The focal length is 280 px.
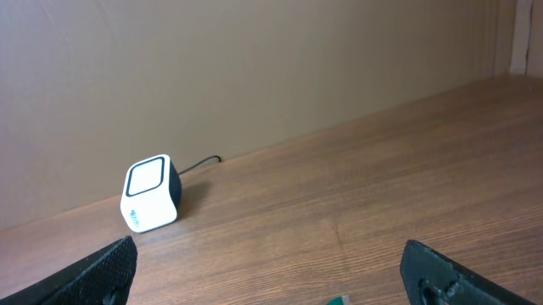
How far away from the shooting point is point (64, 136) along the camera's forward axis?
1.959ft

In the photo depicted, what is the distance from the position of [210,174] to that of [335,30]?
392 millimetres

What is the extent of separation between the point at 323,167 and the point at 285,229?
0.151 m

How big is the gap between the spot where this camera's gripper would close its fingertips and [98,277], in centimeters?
5.1

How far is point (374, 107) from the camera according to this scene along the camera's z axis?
1.997 feet

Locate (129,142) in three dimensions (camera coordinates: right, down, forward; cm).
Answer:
(-31.2, -1.9, 61.3)

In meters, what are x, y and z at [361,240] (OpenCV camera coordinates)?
(0.108, 0.104, 0.320)

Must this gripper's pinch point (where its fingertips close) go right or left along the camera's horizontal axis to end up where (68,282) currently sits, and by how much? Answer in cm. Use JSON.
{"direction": "left", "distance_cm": 4.7}

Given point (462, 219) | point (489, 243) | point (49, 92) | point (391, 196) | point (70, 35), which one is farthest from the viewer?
point (49, 92)

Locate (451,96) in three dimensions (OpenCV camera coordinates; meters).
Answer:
(0.380, -0.115, 0.567)

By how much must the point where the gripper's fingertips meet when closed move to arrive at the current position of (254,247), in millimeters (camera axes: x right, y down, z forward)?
(-18, 93, 268)

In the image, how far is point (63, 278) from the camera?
65mm

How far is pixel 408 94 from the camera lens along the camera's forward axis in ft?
1.971

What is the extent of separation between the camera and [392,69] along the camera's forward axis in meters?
0.576

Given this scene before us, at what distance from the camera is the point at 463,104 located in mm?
524

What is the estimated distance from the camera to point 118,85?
0.557 meters

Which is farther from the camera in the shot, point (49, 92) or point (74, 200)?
point (74, 200)

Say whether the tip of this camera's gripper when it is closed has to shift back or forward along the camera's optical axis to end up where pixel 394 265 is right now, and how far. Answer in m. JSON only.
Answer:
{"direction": "forward", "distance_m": 0.184}

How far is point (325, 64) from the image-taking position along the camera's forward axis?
1.848ft

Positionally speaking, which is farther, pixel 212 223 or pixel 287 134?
pixel 287 134

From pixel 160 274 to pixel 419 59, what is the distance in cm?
61.8

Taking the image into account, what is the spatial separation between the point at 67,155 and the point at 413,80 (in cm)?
78.4

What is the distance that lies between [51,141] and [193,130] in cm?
31.4

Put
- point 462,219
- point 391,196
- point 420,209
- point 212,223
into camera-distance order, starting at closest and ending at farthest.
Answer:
point 462,219
point 420,209
point 391,196
point 212,223

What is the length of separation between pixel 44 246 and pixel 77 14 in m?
0.457

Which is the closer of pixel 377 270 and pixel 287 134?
pixel 377 270

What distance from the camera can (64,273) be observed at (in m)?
0.067
